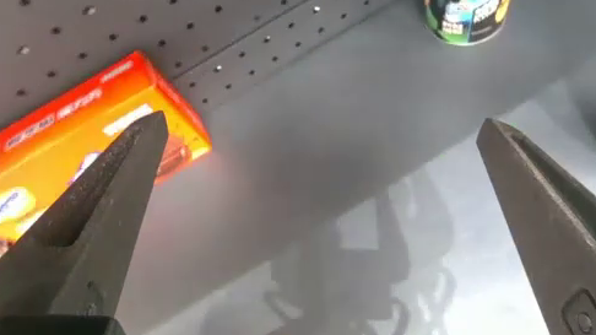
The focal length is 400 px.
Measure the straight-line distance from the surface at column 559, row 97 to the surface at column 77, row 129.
0.354 meters
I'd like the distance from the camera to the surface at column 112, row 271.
0.088 meters
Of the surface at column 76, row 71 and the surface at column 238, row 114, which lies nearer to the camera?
The surface at column 76, row 71
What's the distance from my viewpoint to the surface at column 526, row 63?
0.325 meters
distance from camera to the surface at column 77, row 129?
0.263 meters
